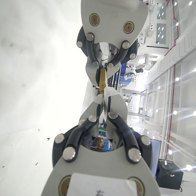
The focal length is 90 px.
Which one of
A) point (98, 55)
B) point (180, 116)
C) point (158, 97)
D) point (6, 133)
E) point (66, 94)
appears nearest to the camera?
point (98, 55)

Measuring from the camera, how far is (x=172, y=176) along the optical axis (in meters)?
2.08

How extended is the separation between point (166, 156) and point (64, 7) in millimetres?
5671

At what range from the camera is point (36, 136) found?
0.23m

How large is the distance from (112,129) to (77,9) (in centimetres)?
40.2

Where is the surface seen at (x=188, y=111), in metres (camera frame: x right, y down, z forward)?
(3.487, 0.513, 3.183)

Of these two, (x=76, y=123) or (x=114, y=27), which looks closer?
(x=114, y=27)

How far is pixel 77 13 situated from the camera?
28.4 centimetres

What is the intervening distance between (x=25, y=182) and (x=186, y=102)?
4.87m

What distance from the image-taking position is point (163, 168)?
2.19m

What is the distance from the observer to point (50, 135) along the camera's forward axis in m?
0.28

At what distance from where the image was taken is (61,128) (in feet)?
1.10

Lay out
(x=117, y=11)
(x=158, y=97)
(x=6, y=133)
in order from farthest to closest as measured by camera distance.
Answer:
1. (x=158, y=97)
2. (x=6, y=133)
3. (x=117, y=11)

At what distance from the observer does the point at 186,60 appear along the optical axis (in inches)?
136.59

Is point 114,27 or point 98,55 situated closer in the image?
point 114,27

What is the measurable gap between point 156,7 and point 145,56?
10.202 feet

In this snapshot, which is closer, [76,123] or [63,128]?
[63,128]

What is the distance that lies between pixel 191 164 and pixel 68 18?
4.76 metres

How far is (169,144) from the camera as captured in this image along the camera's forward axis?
3755 mm

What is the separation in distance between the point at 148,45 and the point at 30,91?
6541 millimetres

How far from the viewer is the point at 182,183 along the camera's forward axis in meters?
2.11

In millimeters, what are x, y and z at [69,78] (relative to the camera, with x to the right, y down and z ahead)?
(-103, -72, 324)

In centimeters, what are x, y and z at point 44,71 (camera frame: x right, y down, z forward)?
(-13.2, -6.6, 21.8)
